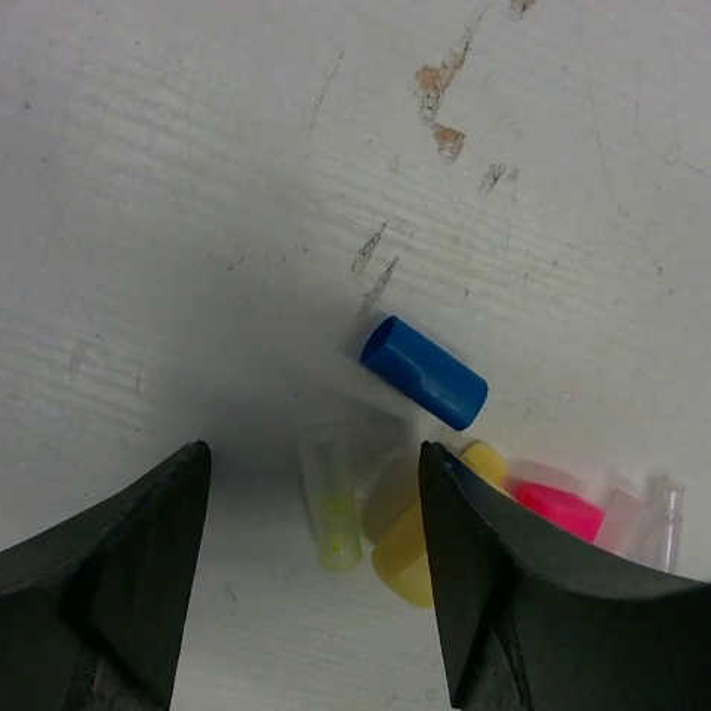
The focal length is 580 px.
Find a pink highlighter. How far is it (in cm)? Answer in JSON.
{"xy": [560, 507], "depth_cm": 15.6}
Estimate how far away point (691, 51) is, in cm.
14.4
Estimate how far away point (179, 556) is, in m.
0.116
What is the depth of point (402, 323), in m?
0.145
